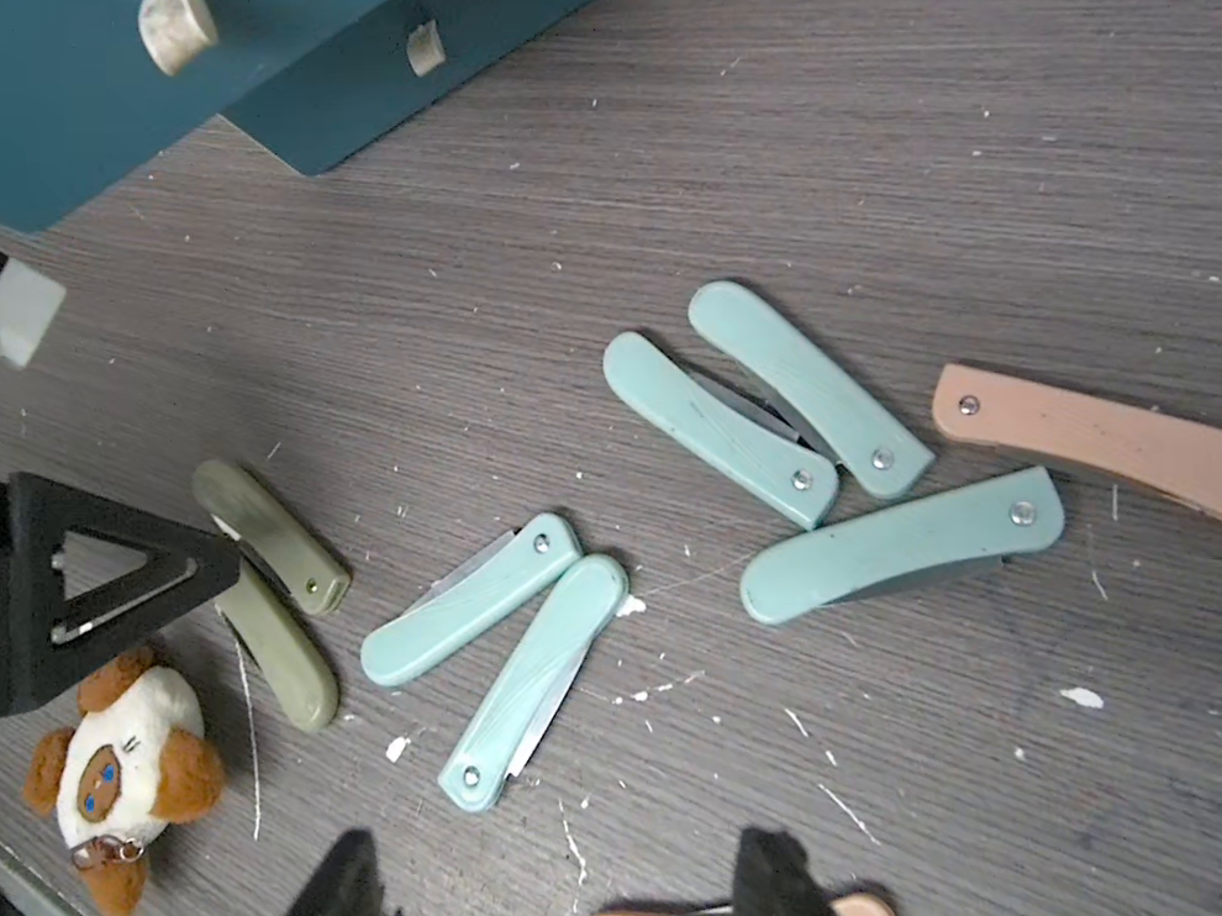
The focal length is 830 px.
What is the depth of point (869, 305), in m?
0.288
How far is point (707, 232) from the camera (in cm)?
32.1
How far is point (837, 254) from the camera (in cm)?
29.7
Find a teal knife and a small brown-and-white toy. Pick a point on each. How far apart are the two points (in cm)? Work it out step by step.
Teal knife: pixel (533, 685), depth ≈ 29.4 cm
Small brown-and-white toy: pixel (130, 773), depth ≈ 32.3 cm
Difference across the image ≈ 16.4 cm
Depth difference = 32.3 - 29.4 = 2.9 cm
Total distance = sqrt(difference across the image^2 + depth difference^2) = sqrt(16.4^2 + 2.9^2) = 16.7 cm
